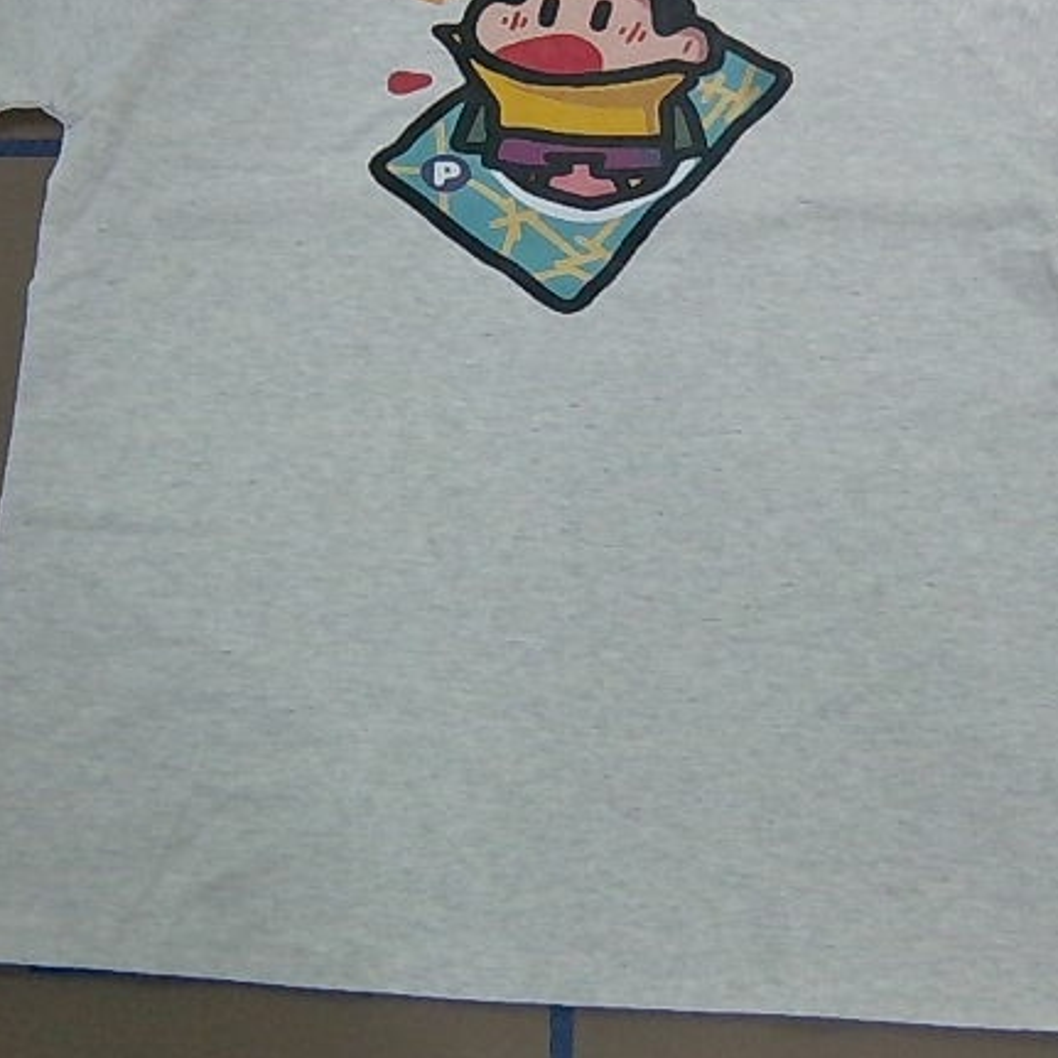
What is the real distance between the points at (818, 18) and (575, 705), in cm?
39.2
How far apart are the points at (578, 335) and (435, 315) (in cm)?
7.3
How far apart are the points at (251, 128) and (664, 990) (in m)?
0.473
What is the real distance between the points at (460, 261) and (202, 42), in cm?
19.1
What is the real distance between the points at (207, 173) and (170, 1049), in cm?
42.2
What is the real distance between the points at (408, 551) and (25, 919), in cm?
23.3
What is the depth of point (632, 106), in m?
0.905
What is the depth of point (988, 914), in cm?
76.3
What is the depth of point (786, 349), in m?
0.856
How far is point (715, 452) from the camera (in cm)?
83.7
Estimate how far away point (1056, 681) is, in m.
0.801
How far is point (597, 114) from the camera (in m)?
0.903
